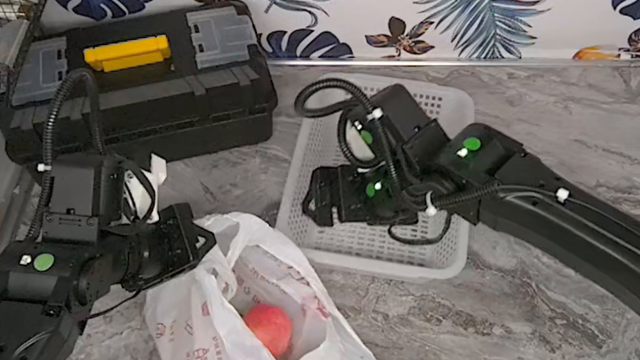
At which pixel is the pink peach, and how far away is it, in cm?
(274, 324), 83.8 cm
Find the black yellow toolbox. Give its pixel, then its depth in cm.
(163, 84), 97.5 cm
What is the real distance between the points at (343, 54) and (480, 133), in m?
0.70
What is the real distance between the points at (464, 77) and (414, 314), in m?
0.49
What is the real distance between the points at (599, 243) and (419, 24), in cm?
77.0
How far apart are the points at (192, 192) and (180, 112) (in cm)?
14.8
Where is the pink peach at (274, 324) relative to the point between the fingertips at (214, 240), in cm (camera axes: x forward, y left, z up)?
7.2, -6.5, -12.2
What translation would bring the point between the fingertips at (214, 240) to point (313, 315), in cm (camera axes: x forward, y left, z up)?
4.2, -11.6, -10.1
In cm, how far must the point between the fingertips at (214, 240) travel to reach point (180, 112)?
27.7
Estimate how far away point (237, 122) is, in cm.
101.2
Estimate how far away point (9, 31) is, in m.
0.83
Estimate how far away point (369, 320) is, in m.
0.92
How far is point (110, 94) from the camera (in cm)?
97.1
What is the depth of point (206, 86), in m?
0.98
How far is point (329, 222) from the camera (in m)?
0.72
